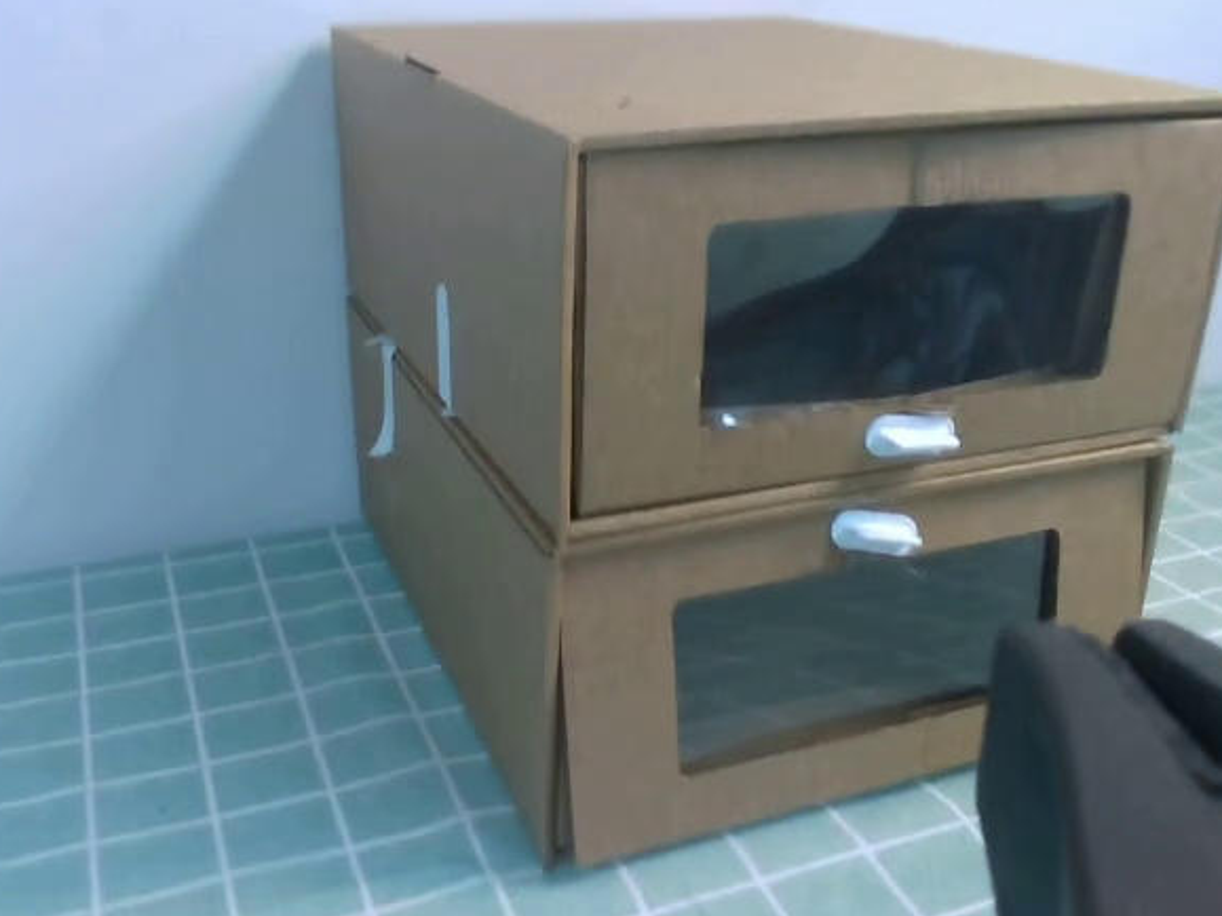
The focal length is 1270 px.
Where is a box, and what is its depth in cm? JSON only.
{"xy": [701, 260], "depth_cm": 40.5}
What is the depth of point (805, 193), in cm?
41.0
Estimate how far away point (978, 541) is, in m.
0.50
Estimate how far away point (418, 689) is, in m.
0.58
